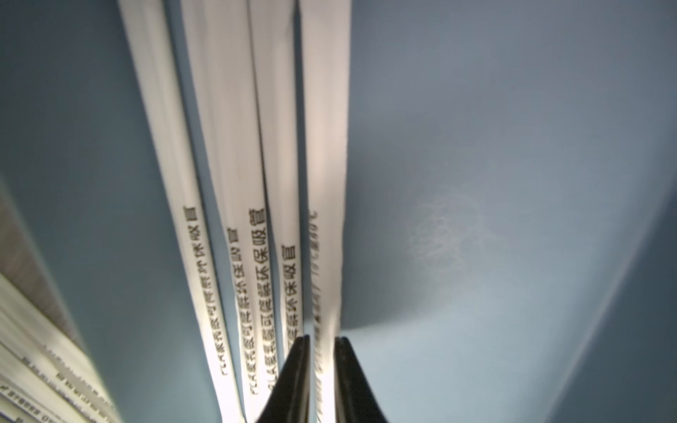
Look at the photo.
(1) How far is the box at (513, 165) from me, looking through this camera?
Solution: Estimated at 3 in.
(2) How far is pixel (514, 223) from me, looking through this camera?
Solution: Estimated at 3 in.
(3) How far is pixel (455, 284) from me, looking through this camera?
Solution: Estimated at 4 in.
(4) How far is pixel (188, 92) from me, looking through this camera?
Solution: Estimated at 3 in.
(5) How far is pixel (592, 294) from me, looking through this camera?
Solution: Estimated at 3 in.
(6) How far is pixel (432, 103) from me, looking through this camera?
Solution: Estimated at 3 in.
